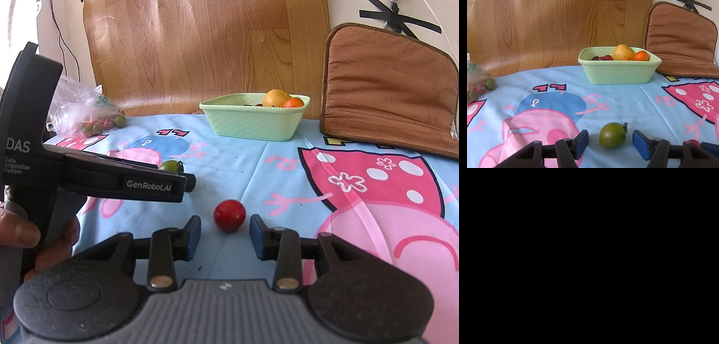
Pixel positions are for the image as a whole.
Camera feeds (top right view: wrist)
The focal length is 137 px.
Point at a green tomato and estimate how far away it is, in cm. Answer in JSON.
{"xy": [612, 135], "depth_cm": 13.8}
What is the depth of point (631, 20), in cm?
37.7
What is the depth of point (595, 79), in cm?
26.4
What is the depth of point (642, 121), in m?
0.188
